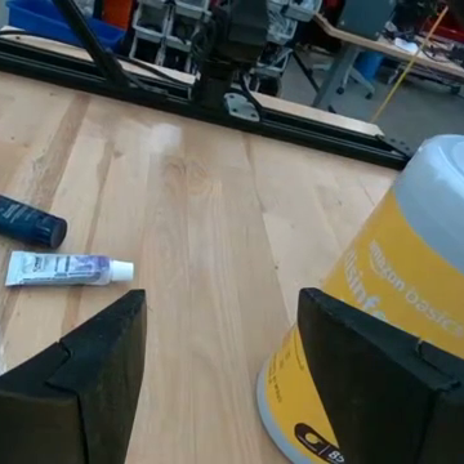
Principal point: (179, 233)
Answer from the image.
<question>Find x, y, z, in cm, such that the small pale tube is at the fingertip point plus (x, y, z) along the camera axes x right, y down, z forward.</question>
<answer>(-13.0, 1.0, 22.8)</answer>
